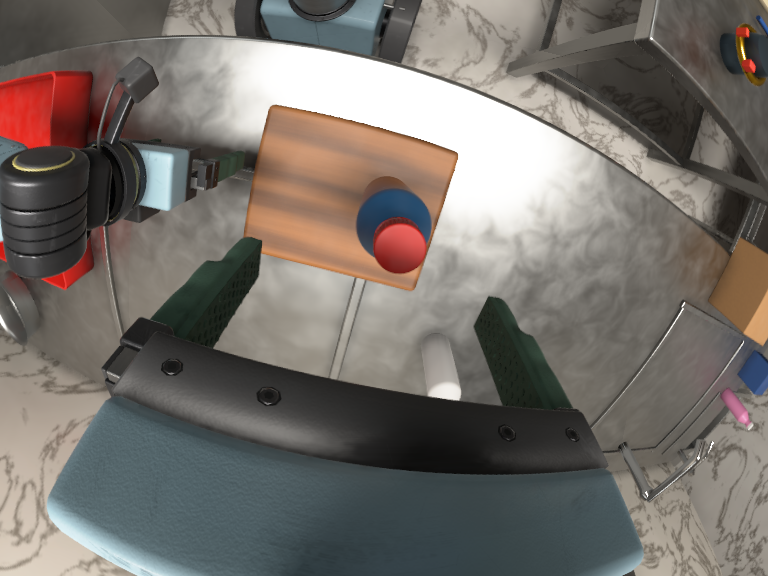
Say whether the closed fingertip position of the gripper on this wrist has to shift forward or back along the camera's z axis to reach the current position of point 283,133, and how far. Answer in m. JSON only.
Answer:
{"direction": "forward", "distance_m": 0.204}

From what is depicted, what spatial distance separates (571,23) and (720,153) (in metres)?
1.24

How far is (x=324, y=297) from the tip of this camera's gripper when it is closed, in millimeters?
355

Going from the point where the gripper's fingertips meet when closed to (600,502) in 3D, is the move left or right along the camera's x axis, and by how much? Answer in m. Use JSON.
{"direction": "right", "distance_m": 0.050}

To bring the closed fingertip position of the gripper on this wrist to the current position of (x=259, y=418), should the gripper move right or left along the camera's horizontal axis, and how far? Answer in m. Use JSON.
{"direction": "left", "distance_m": 0.018}

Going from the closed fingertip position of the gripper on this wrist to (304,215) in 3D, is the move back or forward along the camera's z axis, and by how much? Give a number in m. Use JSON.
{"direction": "forward", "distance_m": 0.247}

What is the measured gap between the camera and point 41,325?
1.808 ft

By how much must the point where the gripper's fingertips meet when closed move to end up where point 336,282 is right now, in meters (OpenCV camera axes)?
(-0.067, -0.007, 0.331)

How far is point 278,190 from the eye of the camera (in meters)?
0.39

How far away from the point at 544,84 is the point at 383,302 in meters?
1.19

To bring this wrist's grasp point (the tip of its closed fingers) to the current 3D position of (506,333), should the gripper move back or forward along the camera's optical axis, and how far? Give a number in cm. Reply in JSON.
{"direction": "back", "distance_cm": 2.3}

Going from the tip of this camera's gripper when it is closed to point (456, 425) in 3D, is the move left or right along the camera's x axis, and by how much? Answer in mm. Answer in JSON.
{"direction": "right", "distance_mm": 19}

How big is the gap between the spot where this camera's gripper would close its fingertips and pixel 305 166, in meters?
0.28

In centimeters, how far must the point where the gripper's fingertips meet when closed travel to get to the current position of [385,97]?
31.1

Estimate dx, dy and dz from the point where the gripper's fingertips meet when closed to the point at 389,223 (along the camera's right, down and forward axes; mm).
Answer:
(8, -37, 37)

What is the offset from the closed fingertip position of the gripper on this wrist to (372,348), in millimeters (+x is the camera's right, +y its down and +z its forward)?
(-15, 104, 393)

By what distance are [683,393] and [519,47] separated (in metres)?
1.37

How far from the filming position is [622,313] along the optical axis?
51.5cm

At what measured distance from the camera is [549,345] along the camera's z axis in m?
0.55

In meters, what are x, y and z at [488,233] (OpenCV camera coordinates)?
(0.149, -0.078, 0.444)
